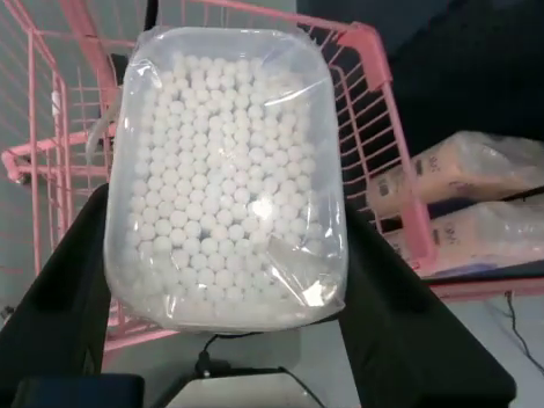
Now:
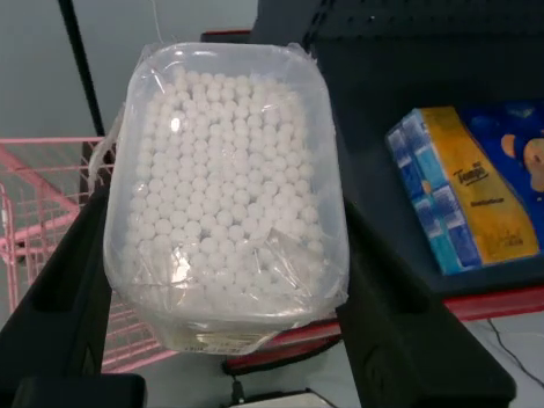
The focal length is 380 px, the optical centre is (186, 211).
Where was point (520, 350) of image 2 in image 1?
[528, 334]
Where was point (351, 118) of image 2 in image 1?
out of view
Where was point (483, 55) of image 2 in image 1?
out of view
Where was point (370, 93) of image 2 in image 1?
out of view
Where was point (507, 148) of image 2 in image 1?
out of view
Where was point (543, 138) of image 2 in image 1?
out of view
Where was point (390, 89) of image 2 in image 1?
out of view
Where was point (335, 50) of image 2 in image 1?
out of view
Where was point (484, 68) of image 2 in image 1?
out of view
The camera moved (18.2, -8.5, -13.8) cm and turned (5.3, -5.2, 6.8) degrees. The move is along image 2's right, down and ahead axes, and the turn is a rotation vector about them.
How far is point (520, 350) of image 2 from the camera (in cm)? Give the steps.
In image 1: (528, 334)
Lens distortion: too large to triangulate
Estimated depth ≈ 121.5 cm
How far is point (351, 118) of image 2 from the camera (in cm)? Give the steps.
In image 1: out of view, so can't triangulate
Estimated depth ≈ 38.5 cm
